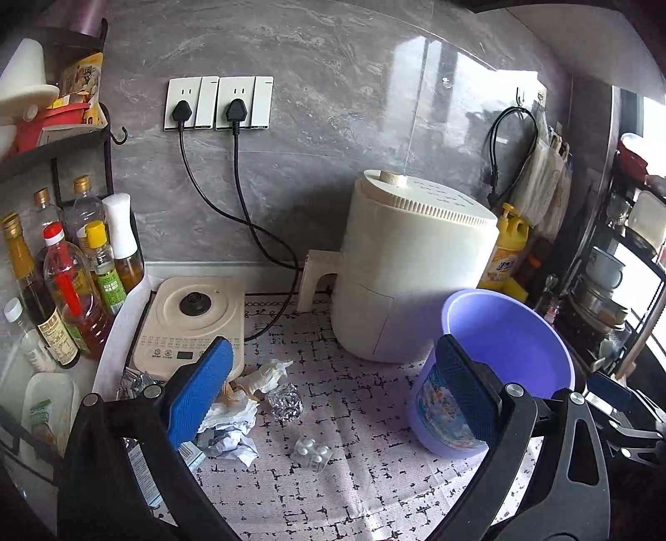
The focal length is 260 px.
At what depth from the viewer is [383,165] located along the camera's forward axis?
0.442 metres

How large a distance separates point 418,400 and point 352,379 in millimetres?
113

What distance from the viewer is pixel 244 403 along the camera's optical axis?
8.42 inches

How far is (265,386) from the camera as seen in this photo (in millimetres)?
279

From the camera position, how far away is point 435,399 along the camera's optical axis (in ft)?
0.754

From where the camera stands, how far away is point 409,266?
0.933ft

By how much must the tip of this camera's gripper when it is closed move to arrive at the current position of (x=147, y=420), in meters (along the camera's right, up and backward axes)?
(-0.056, -0.012, 0.078)

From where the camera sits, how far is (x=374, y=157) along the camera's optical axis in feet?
1.411

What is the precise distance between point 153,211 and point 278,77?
0.314m

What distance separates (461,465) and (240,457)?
275 mm

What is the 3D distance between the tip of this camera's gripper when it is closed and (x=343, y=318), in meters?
0.246

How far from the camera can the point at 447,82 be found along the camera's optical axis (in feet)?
1.205

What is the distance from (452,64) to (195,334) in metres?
0.668

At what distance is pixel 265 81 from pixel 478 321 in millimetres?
470

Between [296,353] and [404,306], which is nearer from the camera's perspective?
[404,306]

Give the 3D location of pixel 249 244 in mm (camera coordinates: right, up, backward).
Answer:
(-155, 42, -460)

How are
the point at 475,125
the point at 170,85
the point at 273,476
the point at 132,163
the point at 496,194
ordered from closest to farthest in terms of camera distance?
1. the point at 273,476
2. the point at 170,85
3. the point at 132,163
4. the point at 475,125
5. the point at 496,194

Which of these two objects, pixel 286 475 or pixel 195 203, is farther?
pixel 195 203

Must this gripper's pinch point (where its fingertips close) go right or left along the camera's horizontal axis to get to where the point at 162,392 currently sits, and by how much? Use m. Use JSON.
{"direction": "left", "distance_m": 0.058}

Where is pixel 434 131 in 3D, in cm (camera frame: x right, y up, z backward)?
(20.0, 26.6, -42.3)

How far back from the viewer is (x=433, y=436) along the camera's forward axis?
9.15 inches

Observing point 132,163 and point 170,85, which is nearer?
point 170,85

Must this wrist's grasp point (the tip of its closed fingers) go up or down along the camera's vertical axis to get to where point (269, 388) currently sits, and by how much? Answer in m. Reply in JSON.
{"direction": "down", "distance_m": 0.113}

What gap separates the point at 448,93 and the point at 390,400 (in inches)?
21.87

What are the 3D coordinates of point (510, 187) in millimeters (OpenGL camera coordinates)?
(459, 206, -522)

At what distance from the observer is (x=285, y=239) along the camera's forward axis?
47.4cm

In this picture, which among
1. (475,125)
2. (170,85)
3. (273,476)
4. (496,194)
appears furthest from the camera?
(496,194)
